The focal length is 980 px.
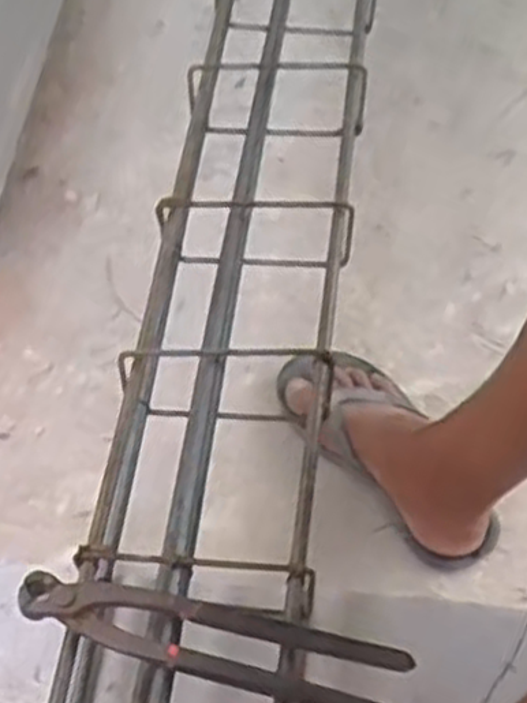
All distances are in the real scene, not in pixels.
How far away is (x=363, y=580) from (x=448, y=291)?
1.204ft

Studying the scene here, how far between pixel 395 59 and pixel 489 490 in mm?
645

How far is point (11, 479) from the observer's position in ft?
3.035

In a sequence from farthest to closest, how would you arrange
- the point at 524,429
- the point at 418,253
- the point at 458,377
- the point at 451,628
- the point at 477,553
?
the point at 418,253, the point at 458,377, the point at 477,553, the point at 524,429, the point at 451,628

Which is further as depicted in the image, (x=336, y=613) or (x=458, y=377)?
(x=458, y=377)

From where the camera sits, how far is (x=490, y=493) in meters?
0.766

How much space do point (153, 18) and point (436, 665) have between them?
3.226ft

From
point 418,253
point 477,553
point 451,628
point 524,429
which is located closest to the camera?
point 451,628

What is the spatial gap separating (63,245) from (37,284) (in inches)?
2.65

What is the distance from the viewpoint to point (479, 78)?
121.4 centimetres

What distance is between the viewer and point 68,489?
907mm

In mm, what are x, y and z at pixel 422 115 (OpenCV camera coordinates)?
(195, -286, 1256)

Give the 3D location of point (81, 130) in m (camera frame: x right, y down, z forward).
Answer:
(-0.222, -0.265, 1.233)

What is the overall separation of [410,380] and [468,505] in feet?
0.674

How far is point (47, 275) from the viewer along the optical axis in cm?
110.7

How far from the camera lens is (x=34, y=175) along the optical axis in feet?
3.842

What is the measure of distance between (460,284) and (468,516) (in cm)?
34.5

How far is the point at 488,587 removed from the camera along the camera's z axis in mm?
836

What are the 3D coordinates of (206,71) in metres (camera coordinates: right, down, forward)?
(-0.047, -0.229, 0.850)

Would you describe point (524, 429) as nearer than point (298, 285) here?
Yes

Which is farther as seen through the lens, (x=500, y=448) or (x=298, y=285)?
(x=298, y=285)

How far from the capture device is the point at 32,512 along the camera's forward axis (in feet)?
2.961

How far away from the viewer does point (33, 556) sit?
868 mm
